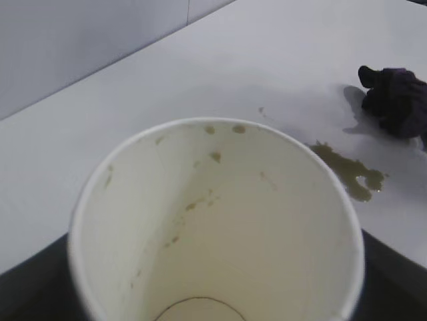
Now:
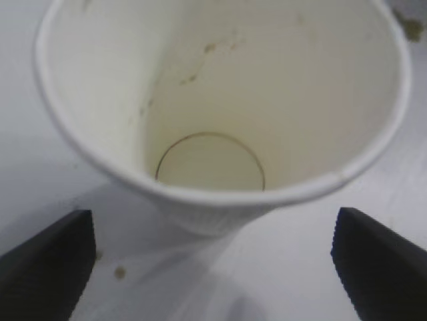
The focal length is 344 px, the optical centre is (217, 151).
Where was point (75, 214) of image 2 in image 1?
on the gripper
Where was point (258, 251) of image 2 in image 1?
out of view
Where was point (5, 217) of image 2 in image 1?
out of view
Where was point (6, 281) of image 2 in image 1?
on the gripper
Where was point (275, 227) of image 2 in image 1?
out of view
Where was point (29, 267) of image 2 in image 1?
on the gripper
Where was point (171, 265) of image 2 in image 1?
out of view
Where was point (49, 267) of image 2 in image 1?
on the gripper
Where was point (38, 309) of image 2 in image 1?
on the gripper
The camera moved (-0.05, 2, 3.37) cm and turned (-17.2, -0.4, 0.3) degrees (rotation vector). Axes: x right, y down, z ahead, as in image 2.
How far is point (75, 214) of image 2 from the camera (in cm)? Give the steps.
In image 1: it moves with the camera, so can't triangulate
Estimated depth ≈ 11.3 cm
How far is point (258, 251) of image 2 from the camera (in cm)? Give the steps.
In image 1: out of view, so can't triangulate
Estimated depth ≈ 19.8 cm
